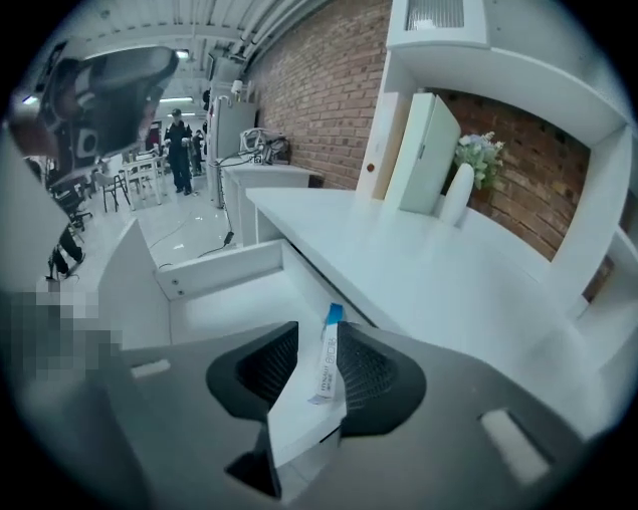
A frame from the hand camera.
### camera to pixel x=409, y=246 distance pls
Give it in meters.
0.203 m

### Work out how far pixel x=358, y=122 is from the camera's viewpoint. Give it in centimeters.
69.6 cm

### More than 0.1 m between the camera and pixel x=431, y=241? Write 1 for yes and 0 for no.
1

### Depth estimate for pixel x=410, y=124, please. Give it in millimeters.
281 mm

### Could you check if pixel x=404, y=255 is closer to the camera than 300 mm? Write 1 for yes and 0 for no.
1

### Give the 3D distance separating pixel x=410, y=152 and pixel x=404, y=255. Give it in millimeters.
323 mm

